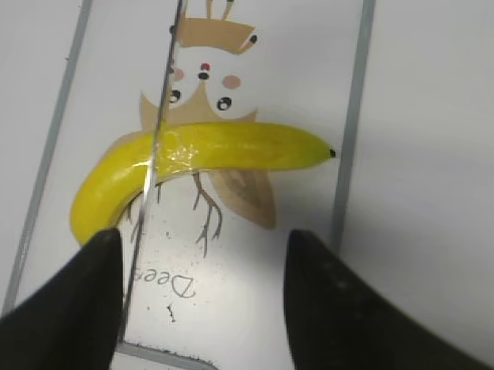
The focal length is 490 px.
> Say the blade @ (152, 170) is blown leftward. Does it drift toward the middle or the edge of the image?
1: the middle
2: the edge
2: the edge
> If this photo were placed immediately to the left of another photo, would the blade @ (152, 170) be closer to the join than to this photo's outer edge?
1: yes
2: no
2: no
